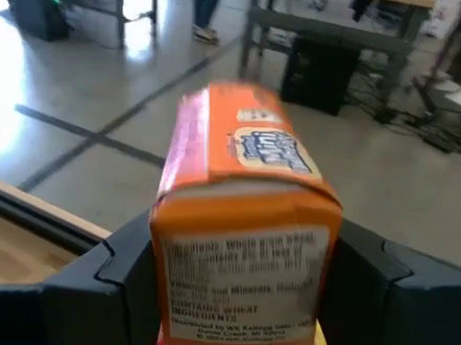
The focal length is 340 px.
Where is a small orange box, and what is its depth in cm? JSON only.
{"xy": [243, 198], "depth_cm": 6.9}
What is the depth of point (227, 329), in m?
0.079
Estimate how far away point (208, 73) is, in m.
2.834
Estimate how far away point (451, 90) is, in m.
2.756
